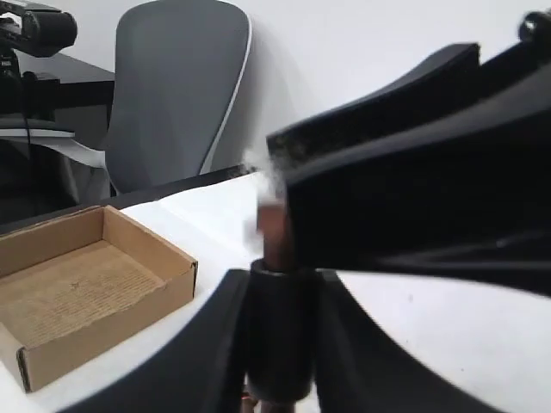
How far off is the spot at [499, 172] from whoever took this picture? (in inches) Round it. 3 in.
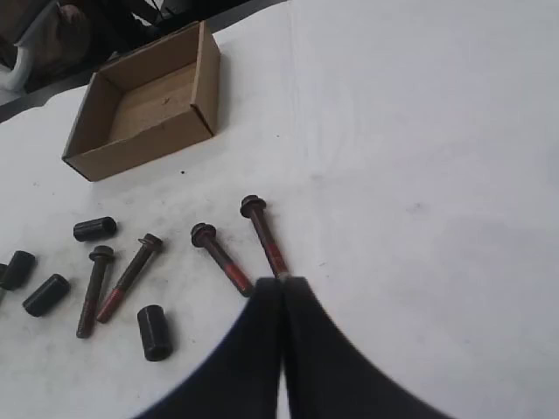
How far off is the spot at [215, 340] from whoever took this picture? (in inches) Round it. 11 in.
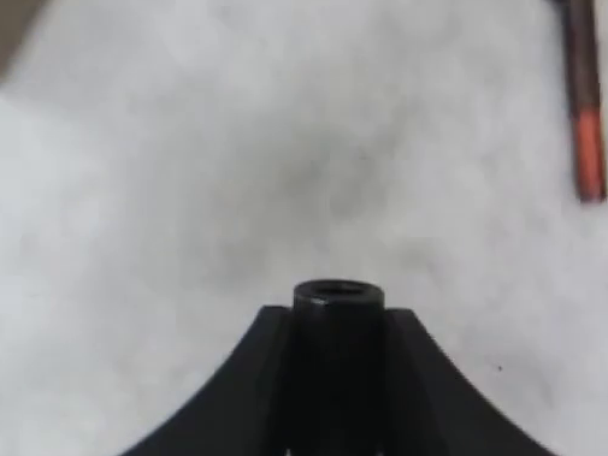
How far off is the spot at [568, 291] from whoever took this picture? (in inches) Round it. 7 in.
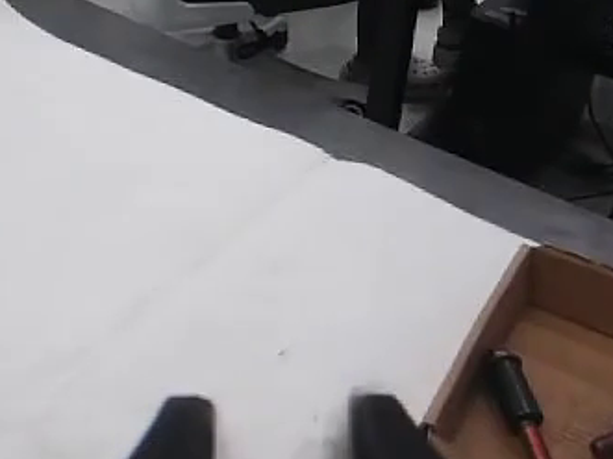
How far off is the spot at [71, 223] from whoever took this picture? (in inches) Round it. 22 in.
